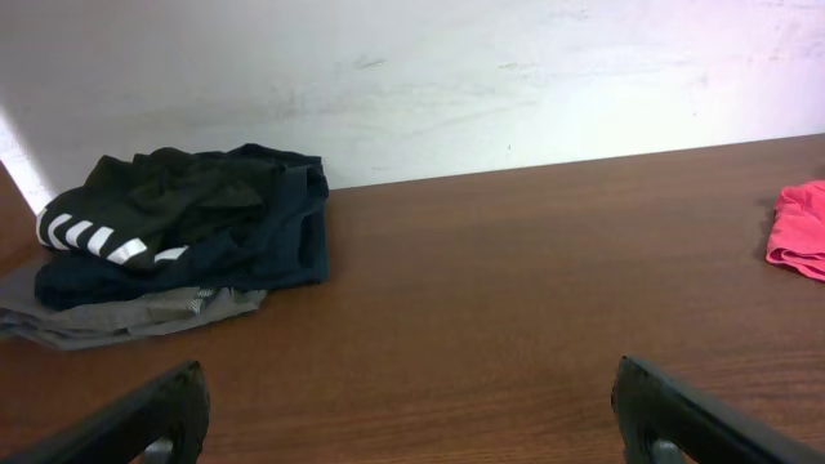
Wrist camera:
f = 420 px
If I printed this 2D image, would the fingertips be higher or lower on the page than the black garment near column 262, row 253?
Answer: lower
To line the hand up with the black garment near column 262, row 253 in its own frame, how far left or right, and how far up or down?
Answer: left: 0.143m; down: 0.119m
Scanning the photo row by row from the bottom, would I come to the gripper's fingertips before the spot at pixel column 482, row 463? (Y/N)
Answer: N
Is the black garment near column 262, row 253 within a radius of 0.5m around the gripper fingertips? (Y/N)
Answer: Y
